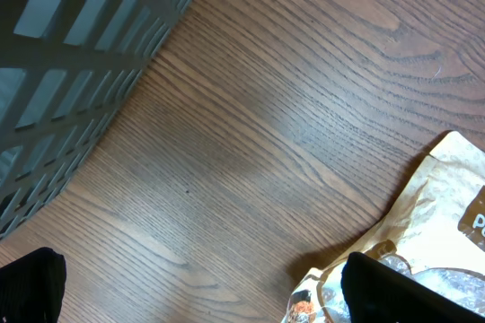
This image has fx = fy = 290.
With the gripper as reference, the beige snack bag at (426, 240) sits to the right.
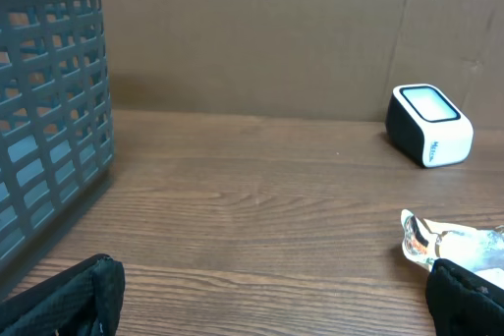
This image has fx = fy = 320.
With the gripper as reference, the basket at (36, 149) sits to the left.
